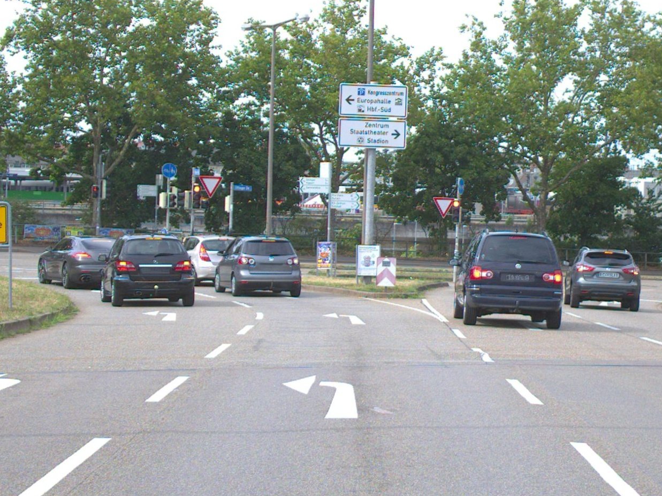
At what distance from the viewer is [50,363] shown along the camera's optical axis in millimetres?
20095

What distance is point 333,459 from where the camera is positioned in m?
11.8

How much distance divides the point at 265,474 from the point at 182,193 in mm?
64219

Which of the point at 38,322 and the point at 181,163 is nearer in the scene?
the point at 38,322

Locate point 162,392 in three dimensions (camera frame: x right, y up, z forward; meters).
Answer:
(-1.52, -1.30, 16.66)

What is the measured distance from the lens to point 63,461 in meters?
11.5

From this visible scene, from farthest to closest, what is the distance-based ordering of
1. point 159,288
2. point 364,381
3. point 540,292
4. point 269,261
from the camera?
point 269,261, point 159,288, point 540,292, point 364,381

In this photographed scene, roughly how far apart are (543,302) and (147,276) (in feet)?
35.0

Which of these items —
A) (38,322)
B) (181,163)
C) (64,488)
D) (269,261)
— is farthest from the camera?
(181,163)

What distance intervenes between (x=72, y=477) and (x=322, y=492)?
1.57 m

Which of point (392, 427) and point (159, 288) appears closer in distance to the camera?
point (392, 427)

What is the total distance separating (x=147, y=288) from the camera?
129 ft

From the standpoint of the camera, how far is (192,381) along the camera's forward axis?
59.5 feet

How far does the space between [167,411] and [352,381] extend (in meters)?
3.53

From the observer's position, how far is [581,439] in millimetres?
13251

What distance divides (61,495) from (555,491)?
2.80 meters

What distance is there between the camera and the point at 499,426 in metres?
14.1

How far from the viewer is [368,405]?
1555 centimetres

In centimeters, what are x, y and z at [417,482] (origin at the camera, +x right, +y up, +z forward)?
(51, -136, 1067)

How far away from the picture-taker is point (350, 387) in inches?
689

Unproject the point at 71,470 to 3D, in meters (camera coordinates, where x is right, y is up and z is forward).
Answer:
(-1.57, -1.34, 11.18)

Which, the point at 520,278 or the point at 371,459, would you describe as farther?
the point at 520,278

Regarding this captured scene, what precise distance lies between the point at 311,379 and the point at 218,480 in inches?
304
